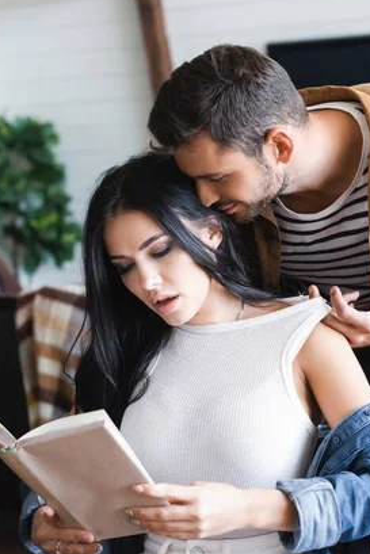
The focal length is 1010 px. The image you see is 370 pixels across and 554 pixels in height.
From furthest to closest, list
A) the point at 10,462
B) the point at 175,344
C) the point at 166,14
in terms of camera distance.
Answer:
1. the point at 166,14
2. the point at 175,344
3. the point at 10,462

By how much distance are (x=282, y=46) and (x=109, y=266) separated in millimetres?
4014

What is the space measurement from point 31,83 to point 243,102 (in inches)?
194

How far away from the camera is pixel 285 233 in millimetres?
1860

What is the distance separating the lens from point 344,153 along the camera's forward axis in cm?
179

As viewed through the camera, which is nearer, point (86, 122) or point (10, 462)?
point (10, 462)

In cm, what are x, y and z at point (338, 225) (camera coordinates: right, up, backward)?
(28, 9, -181)

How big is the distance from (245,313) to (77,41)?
4.74 m

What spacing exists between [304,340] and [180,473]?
27cm

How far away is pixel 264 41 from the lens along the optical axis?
5506mm

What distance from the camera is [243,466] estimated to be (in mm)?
1465

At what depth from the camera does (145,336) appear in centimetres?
167

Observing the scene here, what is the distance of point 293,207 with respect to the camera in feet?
6.11

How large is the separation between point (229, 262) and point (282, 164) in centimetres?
20

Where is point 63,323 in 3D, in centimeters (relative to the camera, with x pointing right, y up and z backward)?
(-33, -13, -277)

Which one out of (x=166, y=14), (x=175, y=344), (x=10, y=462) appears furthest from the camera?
(x=166, y=14)

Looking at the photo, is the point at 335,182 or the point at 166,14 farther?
the point at 166,14

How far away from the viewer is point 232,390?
1.51 meters

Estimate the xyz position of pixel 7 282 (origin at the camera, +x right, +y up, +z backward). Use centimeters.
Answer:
(-87, -3, -496)

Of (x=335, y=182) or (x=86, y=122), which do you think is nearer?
(x=335, y=182)

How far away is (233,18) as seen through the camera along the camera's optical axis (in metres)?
5.55

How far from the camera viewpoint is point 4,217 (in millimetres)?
6281

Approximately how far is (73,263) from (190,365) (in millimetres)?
4857
